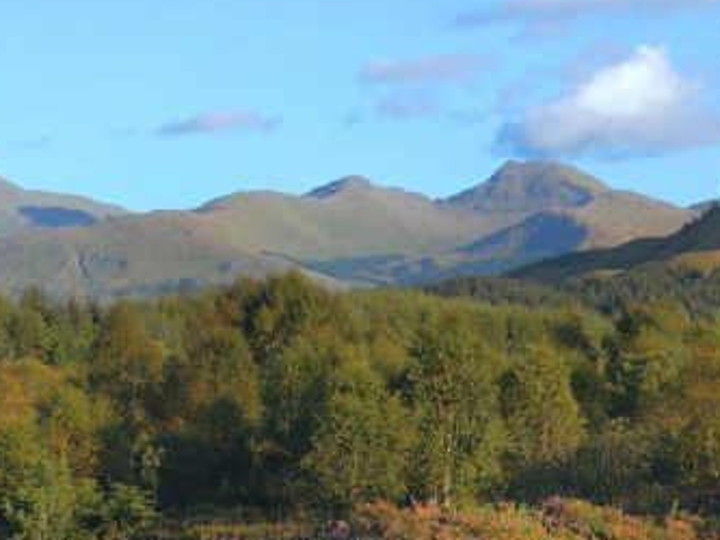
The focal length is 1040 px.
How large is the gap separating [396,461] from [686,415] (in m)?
14.6

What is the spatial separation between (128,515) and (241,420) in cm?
1162

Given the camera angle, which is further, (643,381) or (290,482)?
(643,381)

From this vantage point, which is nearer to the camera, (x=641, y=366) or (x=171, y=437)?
(x=171, y=437)

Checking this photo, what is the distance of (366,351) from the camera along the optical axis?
76.2 metres

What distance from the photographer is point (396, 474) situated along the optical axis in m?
50.0

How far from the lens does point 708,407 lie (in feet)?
167

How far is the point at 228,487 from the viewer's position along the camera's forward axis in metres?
60.8

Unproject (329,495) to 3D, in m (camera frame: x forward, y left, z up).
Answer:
(50.40, 1.49, -10.99)

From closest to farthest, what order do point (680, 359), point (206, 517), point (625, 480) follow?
1. point (625, 480)
2. point (206, 517)
3. point (680, 359)

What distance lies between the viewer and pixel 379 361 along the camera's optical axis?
75.0 meters

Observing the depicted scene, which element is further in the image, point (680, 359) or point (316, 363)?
point (680, 359)

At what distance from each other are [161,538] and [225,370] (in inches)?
882

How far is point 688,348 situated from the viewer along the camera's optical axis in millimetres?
70015

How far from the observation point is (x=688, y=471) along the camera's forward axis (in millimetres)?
46835

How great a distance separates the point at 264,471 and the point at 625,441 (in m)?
19.4

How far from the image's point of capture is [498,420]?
54.6 metres

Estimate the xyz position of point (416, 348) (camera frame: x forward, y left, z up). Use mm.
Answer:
(57614, -2986, -4342)

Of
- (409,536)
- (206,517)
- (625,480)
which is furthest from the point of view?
(206,517)

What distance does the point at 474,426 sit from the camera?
175ft

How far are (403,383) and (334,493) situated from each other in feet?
38.0

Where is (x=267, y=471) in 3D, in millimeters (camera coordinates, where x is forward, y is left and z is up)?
(57370, 5178, -11251)

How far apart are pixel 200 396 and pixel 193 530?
2113 cm
